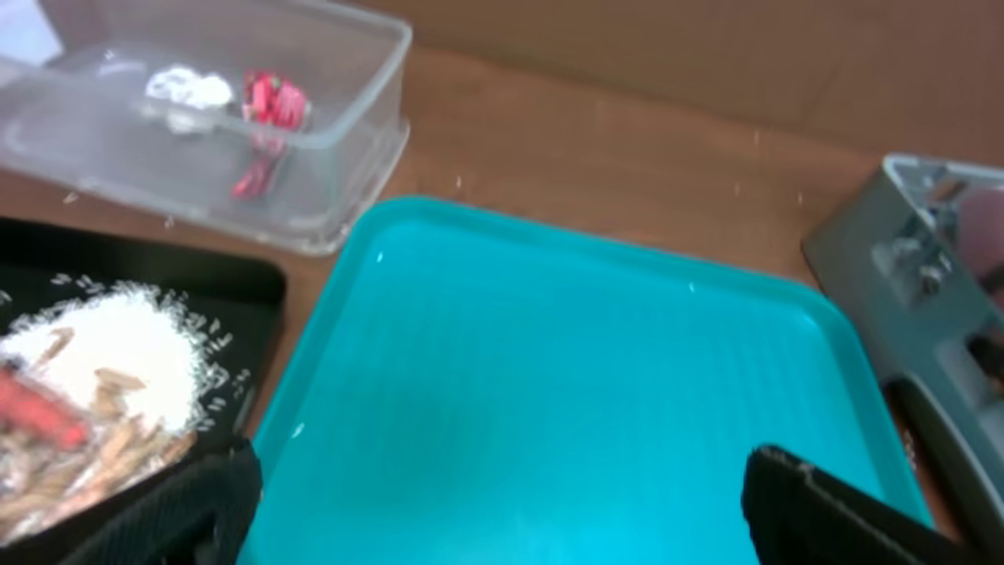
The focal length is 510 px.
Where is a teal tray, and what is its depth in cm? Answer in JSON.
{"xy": [545, 377], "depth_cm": 34.9}
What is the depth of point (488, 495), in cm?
29.3
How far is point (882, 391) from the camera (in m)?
0.395
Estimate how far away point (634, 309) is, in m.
0.402
